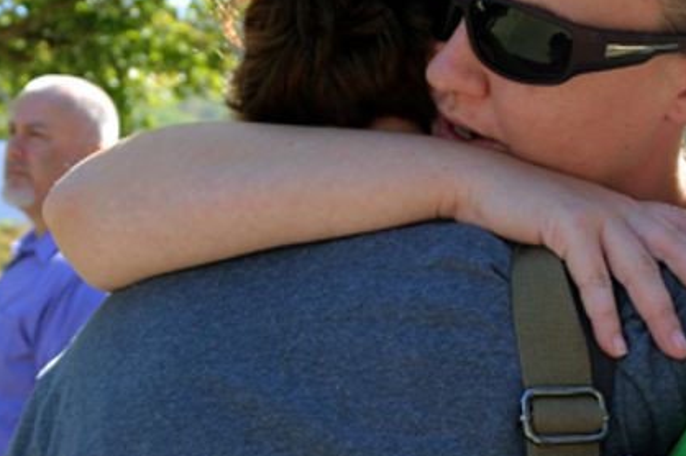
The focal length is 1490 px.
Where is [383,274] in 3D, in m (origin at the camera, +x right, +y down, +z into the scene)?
(0.03, 0.04, 1.18)

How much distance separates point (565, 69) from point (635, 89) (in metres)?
0.08

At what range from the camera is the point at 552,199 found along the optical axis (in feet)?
4.02

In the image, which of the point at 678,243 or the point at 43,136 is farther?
the point at 43,136

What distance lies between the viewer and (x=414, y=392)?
3.72ft

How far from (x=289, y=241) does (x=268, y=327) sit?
0.33ft

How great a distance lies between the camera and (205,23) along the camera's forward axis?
14.6 m

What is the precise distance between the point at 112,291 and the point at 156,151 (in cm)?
14

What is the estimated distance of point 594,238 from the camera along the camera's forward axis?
3.91 ft

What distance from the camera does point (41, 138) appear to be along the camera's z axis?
4711 mm

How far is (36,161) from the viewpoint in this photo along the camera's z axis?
4702 millimetres

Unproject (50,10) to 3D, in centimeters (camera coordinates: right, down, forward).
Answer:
(-282, -209, 1455)

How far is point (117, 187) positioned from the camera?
4.68 feet

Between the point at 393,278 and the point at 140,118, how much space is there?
637 inches

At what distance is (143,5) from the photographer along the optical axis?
1381 cm

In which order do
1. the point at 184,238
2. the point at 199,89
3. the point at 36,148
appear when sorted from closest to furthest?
1. the point at 184,238
2. the point at 36,148
3. the point at 199,89

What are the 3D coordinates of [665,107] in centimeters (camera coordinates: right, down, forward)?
(30, -11, 137)

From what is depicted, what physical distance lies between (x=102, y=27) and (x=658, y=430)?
43.1 feet

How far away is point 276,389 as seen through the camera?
1168 mm

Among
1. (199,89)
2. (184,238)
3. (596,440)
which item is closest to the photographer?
(596,440)

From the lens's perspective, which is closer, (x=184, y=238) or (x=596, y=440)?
(x=596, y=440)

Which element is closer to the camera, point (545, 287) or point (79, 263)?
point (545, 287)

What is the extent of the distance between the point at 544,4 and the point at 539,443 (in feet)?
1.31
